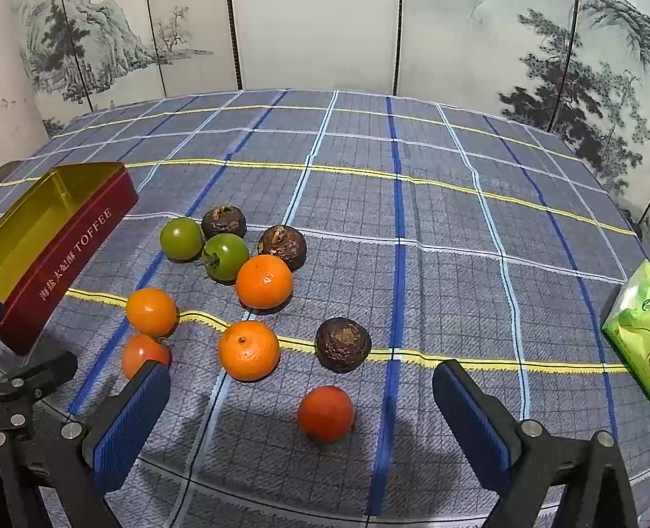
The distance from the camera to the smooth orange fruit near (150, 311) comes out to 0.188 metres.
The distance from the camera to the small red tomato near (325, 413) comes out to 0.149 metres.
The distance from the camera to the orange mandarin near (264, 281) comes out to 0.203 metres.
